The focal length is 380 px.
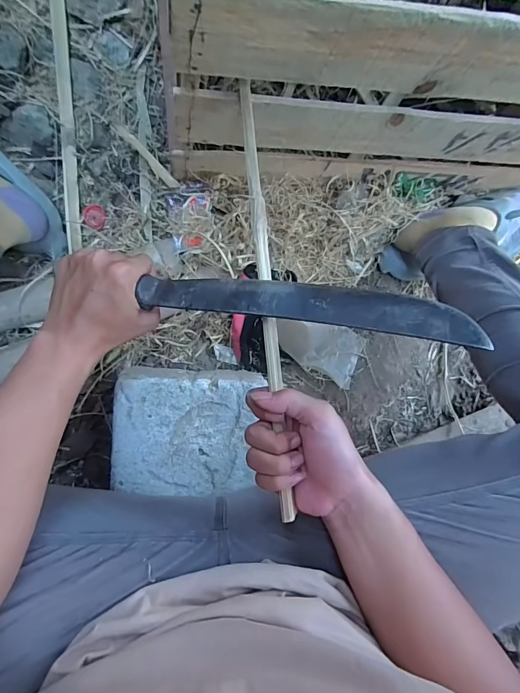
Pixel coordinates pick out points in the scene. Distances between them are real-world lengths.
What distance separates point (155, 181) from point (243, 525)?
47.9cm

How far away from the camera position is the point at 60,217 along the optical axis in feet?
1.796

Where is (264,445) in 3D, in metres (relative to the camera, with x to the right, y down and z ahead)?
(0.003, 0.081, 0.312)

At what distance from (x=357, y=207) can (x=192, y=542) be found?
0.488 m

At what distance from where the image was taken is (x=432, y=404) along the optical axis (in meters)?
0.671

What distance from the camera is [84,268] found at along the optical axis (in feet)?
1.098

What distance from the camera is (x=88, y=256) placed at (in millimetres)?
333

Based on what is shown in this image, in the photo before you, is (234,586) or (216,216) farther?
(216,216)

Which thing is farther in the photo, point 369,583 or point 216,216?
point 216,216

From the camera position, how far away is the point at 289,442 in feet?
1.022

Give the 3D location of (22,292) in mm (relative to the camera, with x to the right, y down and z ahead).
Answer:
(-306, -70, 491)

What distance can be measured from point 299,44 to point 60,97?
1.323 ft

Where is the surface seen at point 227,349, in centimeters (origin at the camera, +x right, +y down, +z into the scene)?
(-5.0, 0.5, 58.8)

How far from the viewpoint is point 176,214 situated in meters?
0.548

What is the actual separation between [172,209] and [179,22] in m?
0.273

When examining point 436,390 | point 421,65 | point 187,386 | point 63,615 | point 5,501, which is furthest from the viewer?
point 436,390

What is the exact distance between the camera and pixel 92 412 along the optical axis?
0.544 m

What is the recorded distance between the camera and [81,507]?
35.6cm

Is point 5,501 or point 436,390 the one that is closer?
point 5,501

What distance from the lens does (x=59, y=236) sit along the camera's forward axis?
55.2cm

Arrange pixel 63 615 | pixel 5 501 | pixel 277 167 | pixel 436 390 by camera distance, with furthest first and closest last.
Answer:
pixel 436 390, pixel 277 167, pixel 63 615, pixel 5 501

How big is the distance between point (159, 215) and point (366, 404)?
0.448 metres

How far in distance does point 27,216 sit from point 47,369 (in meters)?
0.284
